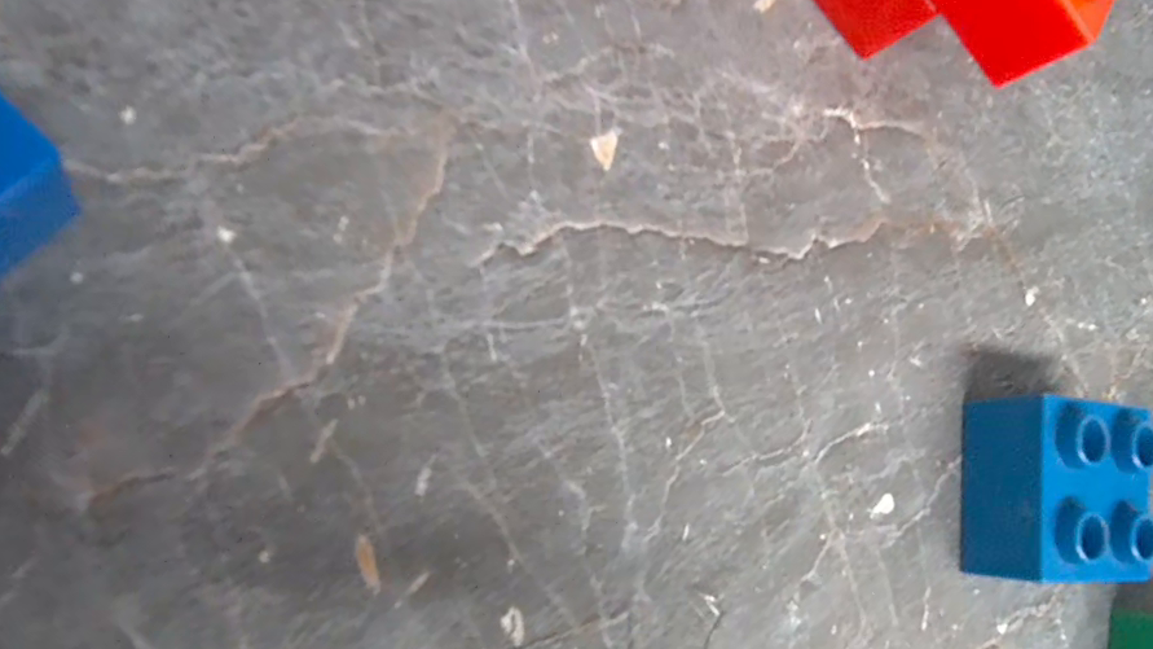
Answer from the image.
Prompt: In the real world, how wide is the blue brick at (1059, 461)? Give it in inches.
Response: 1.4

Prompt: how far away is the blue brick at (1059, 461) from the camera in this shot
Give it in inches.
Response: 6.2

